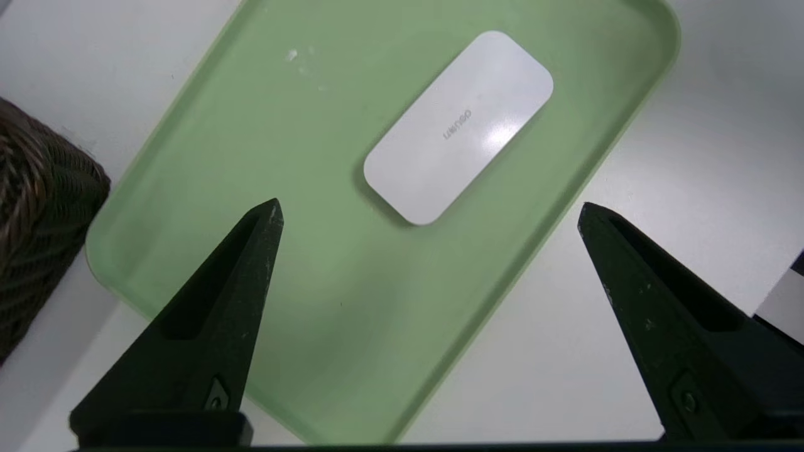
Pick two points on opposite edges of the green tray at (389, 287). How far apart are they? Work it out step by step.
Real size ≈ 27.1 cm
Edge pixels: (221, 34), (532, 256)
Size in the image = √((532 - 221)² + (256 - 34)²) = 382 px
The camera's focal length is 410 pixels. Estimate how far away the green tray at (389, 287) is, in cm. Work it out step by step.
Distance = focal length × real size / size in the image = 410 × 27.1 / 382 = 29.1 cm
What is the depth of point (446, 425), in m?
0.280
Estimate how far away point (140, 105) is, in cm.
30.4
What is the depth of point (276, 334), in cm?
28.9
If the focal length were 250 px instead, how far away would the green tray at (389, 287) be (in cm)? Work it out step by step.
Distance = focal length × real size / size in the image = 250 × 27.1 / 382 = 17.7 cm
